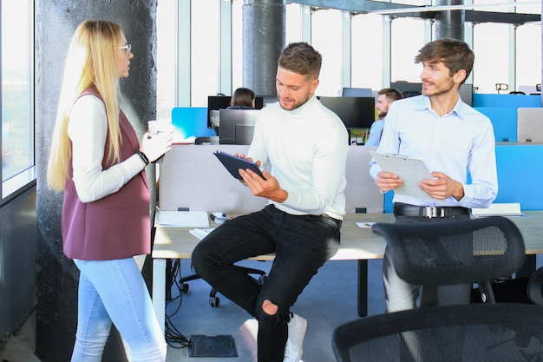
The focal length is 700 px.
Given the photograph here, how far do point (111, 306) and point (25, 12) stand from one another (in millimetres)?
2744

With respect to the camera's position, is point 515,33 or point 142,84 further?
point 515,33

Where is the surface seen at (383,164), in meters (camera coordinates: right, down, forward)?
(0.43, -0.06, 2.68)

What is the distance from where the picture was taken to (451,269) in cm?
145

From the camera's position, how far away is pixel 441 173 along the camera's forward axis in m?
2.59

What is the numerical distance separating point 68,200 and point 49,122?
92 cm

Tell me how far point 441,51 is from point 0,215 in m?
2.20

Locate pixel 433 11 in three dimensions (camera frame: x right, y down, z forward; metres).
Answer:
(3.79, -3.97, 16.38)

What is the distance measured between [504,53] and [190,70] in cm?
890

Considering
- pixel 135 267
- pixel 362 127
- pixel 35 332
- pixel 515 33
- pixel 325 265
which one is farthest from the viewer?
pixel 515 33

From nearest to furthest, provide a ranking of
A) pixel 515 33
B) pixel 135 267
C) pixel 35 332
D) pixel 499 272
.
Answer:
pixel 499 272, pixel 135 267, pixel 35 332, pixel 515 33

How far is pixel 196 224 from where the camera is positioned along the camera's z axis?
3270mm

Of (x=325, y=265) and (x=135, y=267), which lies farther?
(x=325, y=265)

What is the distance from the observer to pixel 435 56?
107 inches

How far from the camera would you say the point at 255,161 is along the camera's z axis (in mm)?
2943

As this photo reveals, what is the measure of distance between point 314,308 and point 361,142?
118 inches

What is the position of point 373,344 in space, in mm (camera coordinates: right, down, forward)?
(199, 319, 1365)

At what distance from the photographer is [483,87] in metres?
17.2

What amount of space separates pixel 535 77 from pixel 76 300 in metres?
16.5

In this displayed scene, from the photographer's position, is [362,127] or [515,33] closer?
[362,127]

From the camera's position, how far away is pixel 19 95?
4.20 metres

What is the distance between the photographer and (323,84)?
15117mm

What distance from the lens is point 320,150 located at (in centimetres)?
270
